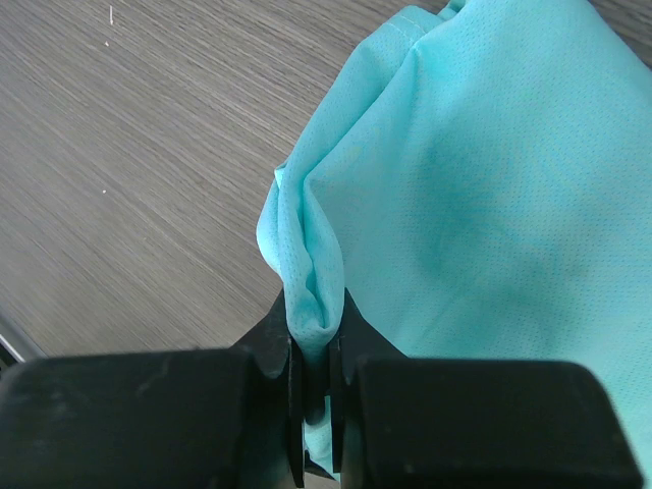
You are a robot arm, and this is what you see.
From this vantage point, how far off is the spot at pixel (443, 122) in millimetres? 159mm
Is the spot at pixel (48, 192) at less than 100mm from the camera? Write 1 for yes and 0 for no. 0
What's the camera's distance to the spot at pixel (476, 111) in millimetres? 153mm
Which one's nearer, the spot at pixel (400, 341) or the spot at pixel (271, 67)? The spot at pixel (400, 341)
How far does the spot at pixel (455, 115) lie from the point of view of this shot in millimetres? 156mm
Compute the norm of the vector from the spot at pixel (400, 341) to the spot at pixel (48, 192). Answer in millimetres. 316mm
